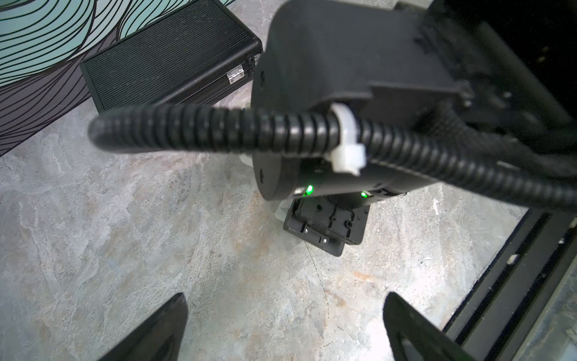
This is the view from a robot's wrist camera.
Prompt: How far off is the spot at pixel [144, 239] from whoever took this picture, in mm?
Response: 318 mm, roughly.

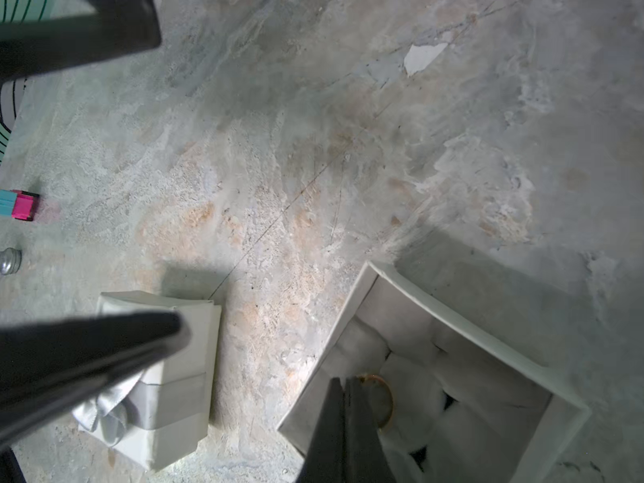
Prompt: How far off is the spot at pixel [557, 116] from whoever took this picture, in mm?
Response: 105 mm, roughly.

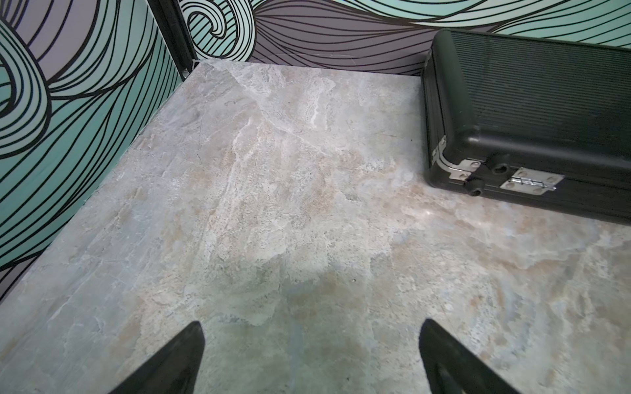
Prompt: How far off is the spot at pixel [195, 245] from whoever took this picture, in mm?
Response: 197 mm, roughly.

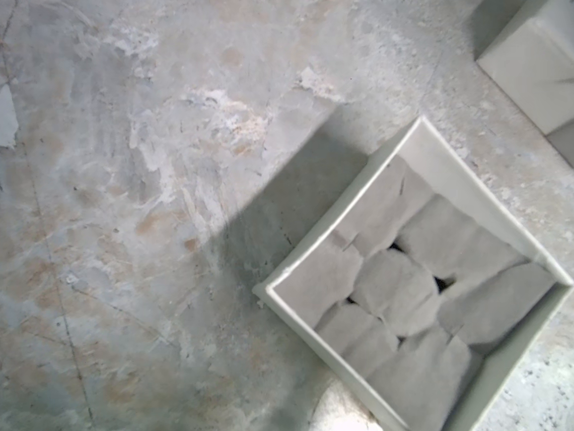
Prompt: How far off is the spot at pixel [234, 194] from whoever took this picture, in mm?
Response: 131 mm, roughly.

